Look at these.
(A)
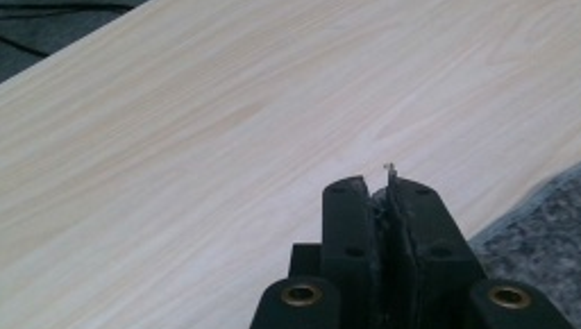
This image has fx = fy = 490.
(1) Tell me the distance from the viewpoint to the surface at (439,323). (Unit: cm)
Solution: 7.5 cm
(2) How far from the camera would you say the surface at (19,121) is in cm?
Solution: 29.9 cm
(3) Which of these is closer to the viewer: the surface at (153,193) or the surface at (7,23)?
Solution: the surface at (153,193)
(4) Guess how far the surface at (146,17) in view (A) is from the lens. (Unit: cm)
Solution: 32.0 cm
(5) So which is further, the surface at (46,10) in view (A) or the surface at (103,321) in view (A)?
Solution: the surface at (46,10) in view (A)
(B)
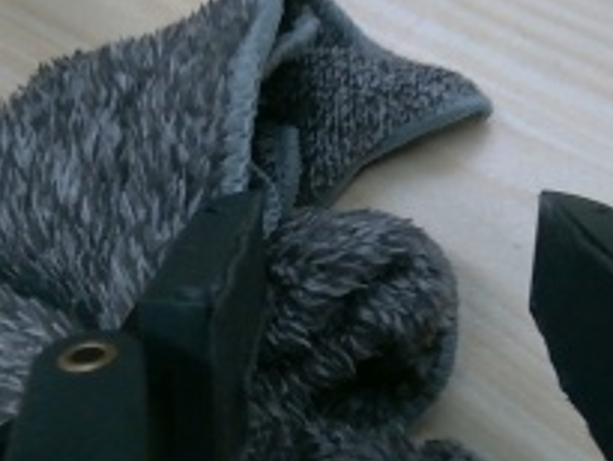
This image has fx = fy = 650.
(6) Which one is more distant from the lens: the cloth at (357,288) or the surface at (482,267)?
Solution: the surface at (482,267)
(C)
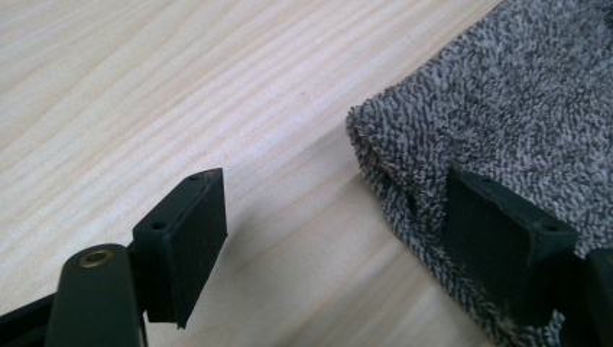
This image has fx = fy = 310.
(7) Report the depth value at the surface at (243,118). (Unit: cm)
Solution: 12.7 cm
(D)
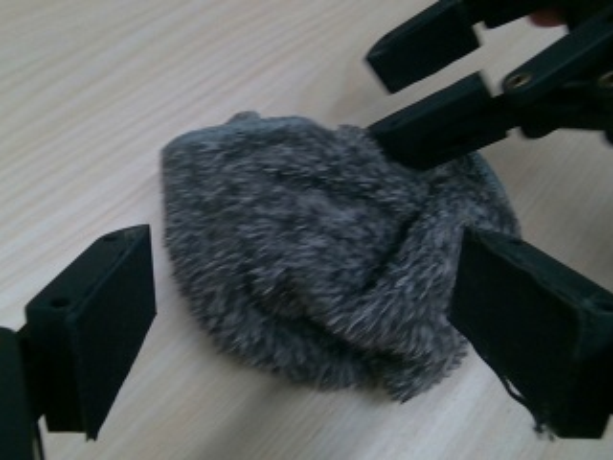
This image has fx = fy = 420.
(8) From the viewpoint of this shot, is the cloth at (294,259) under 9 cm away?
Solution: nope
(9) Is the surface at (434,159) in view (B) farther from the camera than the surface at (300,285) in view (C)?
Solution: yep
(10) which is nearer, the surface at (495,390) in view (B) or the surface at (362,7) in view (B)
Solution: the surface at (495,390) in view (B)
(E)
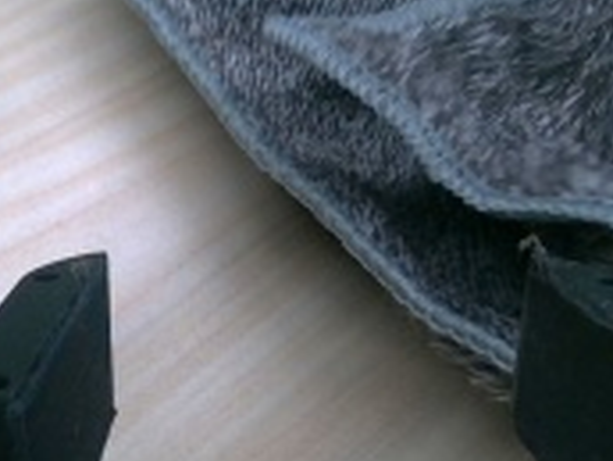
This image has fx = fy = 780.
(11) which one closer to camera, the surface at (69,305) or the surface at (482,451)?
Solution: the surface at (69,305)
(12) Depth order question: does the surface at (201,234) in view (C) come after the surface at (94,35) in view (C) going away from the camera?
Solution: nope
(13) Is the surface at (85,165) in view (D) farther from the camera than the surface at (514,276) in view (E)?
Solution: yep
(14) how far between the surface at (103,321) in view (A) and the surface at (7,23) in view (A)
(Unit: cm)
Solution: 136.2 cm
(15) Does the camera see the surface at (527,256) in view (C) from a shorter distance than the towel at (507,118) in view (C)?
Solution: yep
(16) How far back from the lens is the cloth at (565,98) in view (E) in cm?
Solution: 16.9 cm
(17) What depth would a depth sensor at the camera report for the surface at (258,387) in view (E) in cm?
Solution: 15.4 cm
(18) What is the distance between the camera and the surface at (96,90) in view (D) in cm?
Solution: 21.1 cm
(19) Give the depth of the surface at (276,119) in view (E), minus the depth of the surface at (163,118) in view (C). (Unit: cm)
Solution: 3.5 cm
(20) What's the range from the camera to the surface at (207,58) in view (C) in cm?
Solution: 13.7 cm
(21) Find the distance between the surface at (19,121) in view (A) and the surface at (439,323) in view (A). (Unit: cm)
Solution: 29.0 cm
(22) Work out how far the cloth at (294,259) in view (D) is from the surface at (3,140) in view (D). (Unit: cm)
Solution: 16.0 cm
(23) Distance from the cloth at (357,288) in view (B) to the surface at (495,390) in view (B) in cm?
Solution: 4.7 cm
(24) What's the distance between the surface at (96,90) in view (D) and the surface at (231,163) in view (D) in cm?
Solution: 11.7 cm
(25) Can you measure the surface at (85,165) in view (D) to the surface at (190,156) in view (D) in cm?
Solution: 7.1 cm
